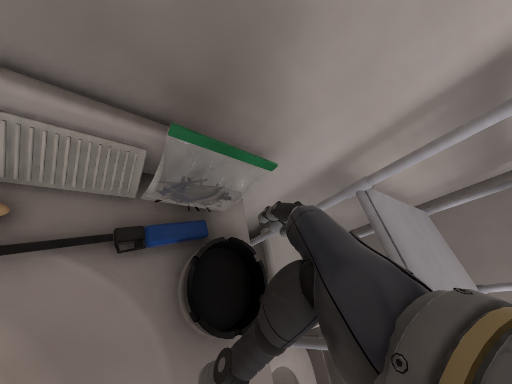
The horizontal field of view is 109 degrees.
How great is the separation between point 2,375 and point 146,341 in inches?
3.55

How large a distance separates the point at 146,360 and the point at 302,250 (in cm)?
18.1

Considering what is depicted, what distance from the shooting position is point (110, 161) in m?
0.190

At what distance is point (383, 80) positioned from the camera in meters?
0.211

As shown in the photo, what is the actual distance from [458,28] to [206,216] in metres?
0.342

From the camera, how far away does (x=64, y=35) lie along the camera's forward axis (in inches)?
5.21

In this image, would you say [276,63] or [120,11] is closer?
[120,11]

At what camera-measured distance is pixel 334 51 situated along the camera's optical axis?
6.88 inches

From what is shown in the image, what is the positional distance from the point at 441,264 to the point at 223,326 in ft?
1.423

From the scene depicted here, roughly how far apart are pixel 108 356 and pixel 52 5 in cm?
26.0

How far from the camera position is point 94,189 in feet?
0.630

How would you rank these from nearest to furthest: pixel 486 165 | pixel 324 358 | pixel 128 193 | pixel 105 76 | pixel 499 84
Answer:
pixel 105 76 < pixel 128 193 < pixel 499 84 < pixel 486 165 < pixel 324 358

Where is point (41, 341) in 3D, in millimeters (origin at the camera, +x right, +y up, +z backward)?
(-161, -112, -137)

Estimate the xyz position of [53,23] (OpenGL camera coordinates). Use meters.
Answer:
(-0.139, 0.116, -0.126)

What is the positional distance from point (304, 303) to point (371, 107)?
0.263 m

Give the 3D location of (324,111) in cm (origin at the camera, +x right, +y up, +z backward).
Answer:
(8.8, 10.3, -23.5)

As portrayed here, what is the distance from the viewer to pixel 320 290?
7.6 cm

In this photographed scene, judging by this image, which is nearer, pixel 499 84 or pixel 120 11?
pixel 120 11

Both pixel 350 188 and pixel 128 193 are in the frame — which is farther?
pixel 350 188

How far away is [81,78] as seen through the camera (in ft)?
0.515

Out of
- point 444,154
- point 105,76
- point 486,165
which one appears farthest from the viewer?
point 486,165

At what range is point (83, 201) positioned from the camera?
7.46 inches

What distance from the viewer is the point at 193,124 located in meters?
0.217
